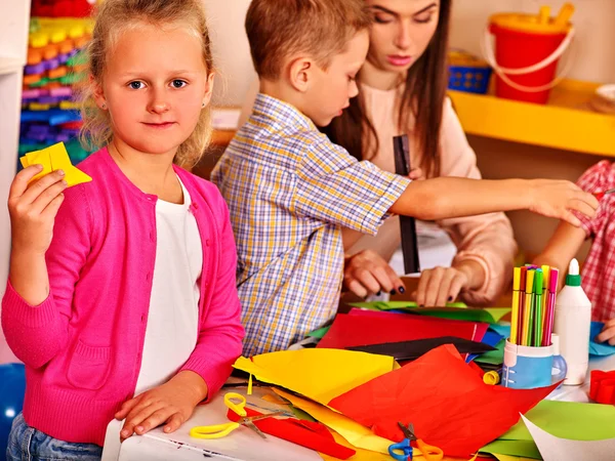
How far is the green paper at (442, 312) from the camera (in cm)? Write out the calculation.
Edge pixels: (353, 303), (505, 316)
True span ≈ 21.7 cm
Span in pixels = sqrt((505 - 353)^2 + (316 - 303)^2) = 153 px
Focal length ≈ 1560 px
Distance from the camera = focal length * true span / span in pixels = 1560 * 21.7 / 153 = 221.3 cm
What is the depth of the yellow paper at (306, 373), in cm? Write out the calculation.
Edge pixels: (233, 366), (398, 366)
True span ≈ 20.3 cm
Span in pixels = 398 - 233 = 165 px
Distance from the camera = focal length * true span / span in pixels = 1560 * 20.3 / 165 = 191.9 cm
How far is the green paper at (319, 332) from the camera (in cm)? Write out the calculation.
Edge pixels: (307, 335), (330, 326)
True span ≈ 3.4 cm
Span in pixels = sqrt((330 - 307)^2 + (335 - 326)^2) = 25 px
Distance from the camera = focal length * true span / span in pixels = 1560 * 3.4 / 25 = 212.2 cm
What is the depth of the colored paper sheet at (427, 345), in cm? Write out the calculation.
Edge pixels: (345, 348), (494, 348)
True span ≈ 19.3 cm
Span in pixels = 494 - 345 = 149 px
Distance from the camera = focal length * true span / span in pixels = 1560 * 19.3 / 149 = 202.1 cm
